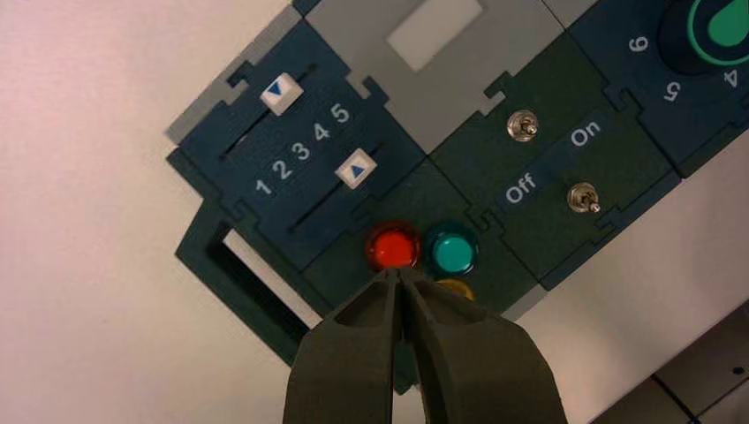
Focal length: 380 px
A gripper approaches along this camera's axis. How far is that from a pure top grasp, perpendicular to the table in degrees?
9

